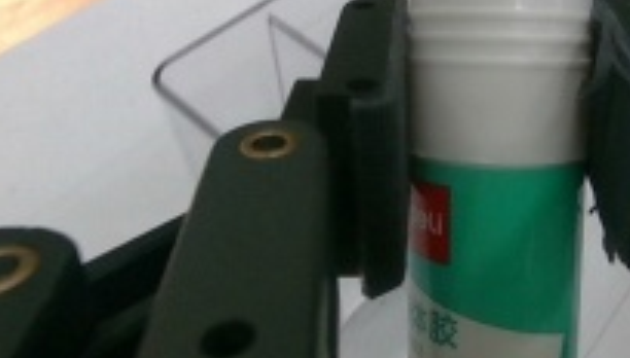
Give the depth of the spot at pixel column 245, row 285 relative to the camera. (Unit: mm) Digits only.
62

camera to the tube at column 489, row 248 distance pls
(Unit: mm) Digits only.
100

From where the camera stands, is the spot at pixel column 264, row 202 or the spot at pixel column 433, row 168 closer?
spot at pixel column 264, row 202

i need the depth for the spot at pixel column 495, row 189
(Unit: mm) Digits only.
98

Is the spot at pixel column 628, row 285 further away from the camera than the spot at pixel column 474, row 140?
yes

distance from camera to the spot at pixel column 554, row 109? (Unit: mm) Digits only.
95

